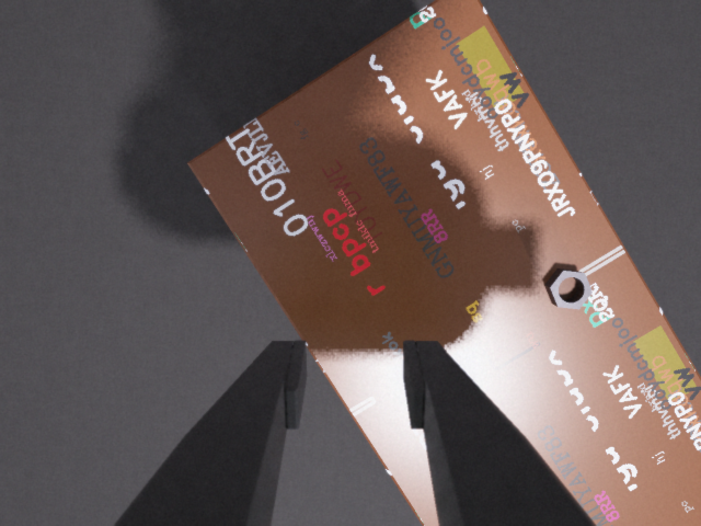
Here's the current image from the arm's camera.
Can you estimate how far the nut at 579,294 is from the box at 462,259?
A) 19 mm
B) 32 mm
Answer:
B)
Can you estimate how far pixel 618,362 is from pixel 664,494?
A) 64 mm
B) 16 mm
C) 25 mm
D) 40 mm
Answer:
D)
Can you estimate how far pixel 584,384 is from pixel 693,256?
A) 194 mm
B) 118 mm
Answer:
B)
